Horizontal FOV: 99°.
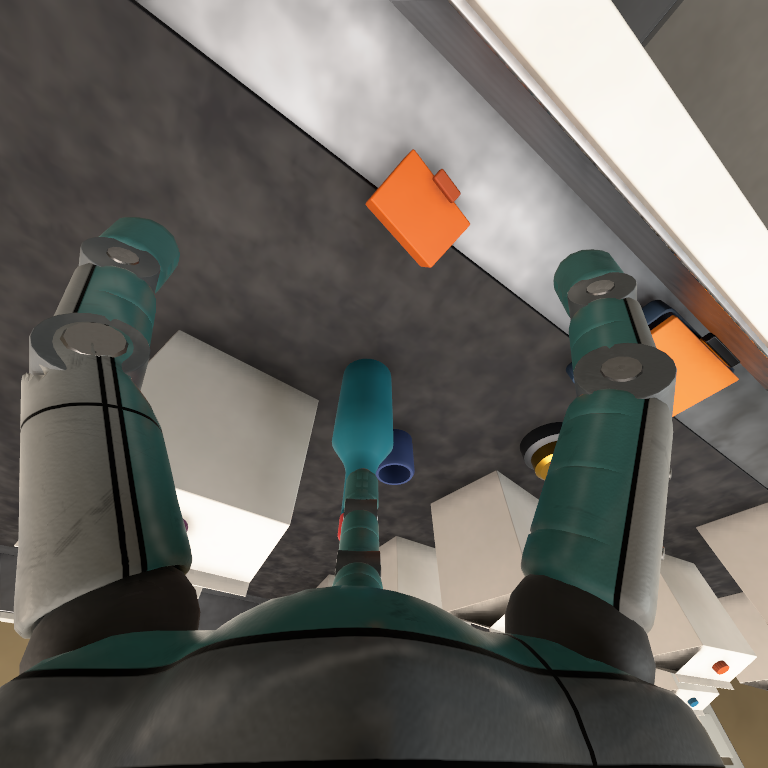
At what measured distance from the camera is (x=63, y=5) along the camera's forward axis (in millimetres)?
258

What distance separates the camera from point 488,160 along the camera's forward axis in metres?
0.33

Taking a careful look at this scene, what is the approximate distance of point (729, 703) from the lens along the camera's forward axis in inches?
116.08

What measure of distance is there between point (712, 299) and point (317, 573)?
3.589ft

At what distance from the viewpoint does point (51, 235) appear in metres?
0.37

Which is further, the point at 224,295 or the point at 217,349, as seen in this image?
the point at 217,349

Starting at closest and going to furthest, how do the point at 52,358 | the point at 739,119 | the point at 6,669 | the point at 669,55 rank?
1. the point at 52,358
2. the point at 669,55
3. the point at 739,119
4. the point at 6,669

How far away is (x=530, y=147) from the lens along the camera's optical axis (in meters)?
0.33

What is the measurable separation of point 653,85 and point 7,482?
1.15 m

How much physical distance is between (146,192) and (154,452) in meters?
0.41

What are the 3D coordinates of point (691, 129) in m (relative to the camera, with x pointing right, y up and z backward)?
(0.192, 0.159, -0.203)

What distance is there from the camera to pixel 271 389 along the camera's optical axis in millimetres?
481

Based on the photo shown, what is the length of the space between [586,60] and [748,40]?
1.31 meters

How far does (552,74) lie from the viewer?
7.38 inches

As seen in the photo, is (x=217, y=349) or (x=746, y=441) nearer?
(x=217, y=349)

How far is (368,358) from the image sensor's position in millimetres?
478

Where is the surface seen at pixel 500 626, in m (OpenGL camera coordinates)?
(0.184, -0.383, -0.514)

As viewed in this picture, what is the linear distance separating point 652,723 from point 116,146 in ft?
1.58

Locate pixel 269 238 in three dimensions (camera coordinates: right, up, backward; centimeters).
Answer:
(-13.0, 16.6, -37.0)

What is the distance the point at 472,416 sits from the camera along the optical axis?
1.821 feet

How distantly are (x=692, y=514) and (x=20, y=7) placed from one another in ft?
4.21

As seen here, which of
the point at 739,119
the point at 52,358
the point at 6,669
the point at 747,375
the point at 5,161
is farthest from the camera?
the point at 6,669

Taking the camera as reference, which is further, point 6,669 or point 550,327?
point 6,669
